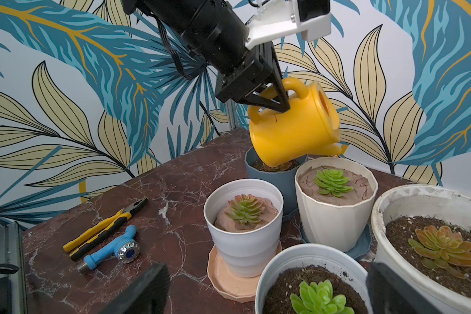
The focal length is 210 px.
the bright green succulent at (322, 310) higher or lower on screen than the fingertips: lower
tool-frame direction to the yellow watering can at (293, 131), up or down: down
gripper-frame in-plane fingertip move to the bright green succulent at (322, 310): 5.4 centimeters right and 13.2 centimeters down
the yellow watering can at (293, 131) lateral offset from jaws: 3.6 centimeters right
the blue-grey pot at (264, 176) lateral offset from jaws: 0.8 centimeters left
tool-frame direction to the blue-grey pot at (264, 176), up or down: down
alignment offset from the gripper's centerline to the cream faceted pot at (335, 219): 10.3 centimeters right and 14.1 centimeters down
